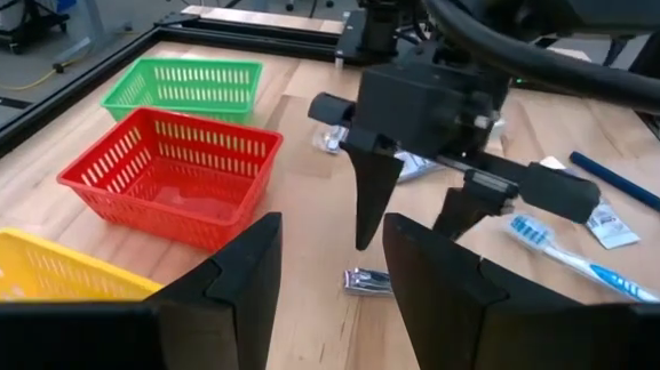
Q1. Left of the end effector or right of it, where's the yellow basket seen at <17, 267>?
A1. Left, no doubt.

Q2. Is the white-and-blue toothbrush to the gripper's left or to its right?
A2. Should be right.

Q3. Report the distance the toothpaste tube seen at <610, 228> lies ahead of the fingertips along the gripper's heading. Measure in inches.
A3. Approximately 7.8 inches.

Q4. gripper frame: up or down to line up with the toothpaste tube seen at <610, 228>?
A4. Go down.

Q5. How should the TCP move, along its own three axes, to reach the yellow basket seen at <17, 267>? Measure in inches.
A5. Go 8.0 inches to the left, 3.7 inches down and 4.5 inches forward.

